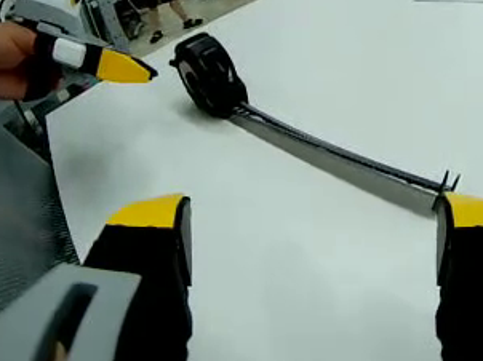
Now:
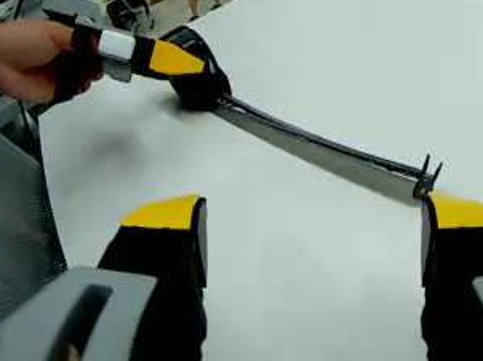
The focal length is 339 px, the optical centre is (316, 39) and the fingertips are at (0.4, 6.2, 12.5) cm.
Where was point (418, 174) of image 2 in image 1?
[437, 188]
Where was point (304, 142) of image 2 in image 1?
[324, 153]
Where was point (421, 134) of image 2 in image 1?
[437, 148]
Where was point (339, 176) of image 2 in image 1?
[358, 187]
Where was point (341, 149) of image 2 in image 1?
[362, 161]
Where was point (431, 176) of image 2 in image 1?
[449, 188]
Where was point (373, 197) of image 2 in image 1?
[391, 208]
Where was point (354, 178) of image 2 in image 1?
[373, 189]
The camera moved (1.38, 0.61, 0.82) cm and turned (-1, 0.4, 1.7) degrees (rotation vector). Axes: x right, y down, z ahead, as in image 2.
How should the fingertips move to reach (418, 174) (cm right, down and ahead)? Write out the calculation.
In image 1: (437, 188)
Lens distortion: too large to triangulate
Estimated depth ≈ 17.9 cm
Right of the camera ≈ 5.9 cm
Down from the camera ≈ 7.9 cm
Offset = (right, down, depth) - fingertips = (5.9, 7.9, 17.9) - (0.4, 6.2, 12.5) = (5.5, 1.7, 5.4) cm
Between the fingers? no
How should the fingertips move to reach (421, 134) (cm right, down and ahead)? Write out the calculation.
In image 1: (437, 148)
Lens distortion: too large to triangulate
Estimated depth ≈ 23.0 cm
Right of the camera ≈ 7.6 cm
Down from the camera ≈ 6.9 cm
Offset = (right, down, depth) - fingertips = (7.6, 6.9, 23.0) - (0.4, 6.2, 12.5) = (7.2, 0.7, 10.5) cm
Between the fingers? no
